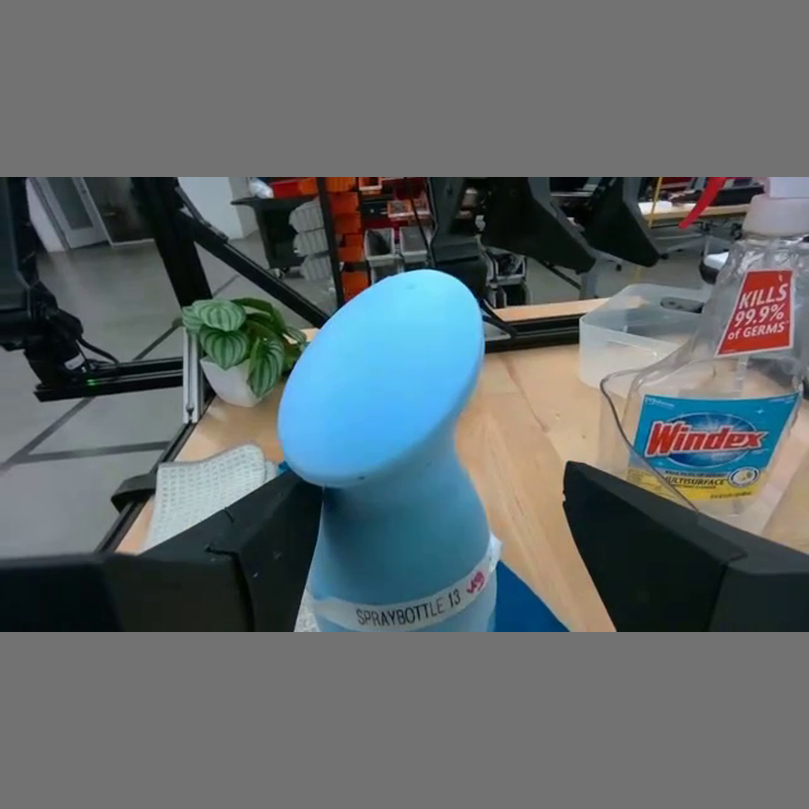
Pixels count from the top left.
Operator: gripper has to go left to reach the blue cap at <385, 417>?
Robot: Yes
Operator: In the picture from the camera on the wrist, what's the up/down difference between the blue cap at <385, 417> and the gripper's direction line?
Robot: 0.024 m up
